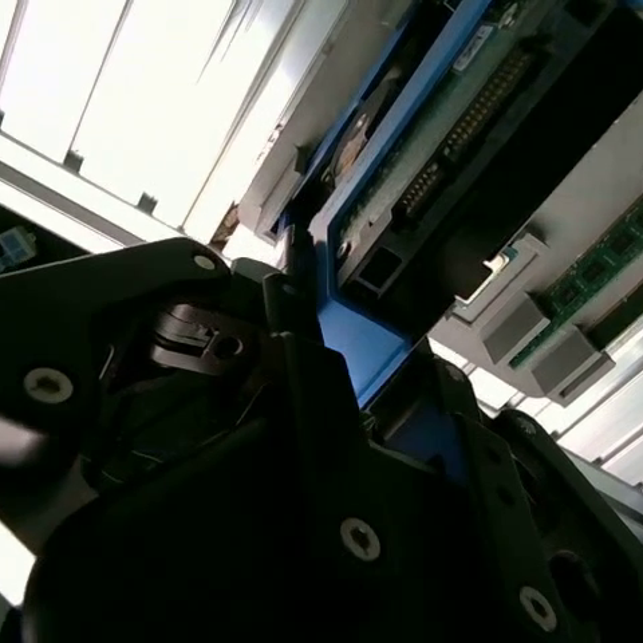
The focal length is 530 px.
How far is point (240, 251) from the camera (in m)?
0.276
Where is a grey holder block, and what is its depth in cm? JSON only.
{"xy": [507, 335], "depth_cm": 27.1}
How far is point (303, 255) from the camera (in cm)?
14.2
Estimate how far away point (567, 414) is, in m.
0.322
